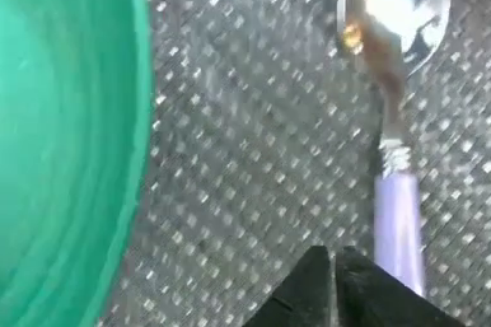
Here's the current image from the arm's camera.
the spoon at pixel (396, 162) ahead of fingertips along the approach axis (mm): 36
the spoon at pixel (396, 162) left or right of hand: right
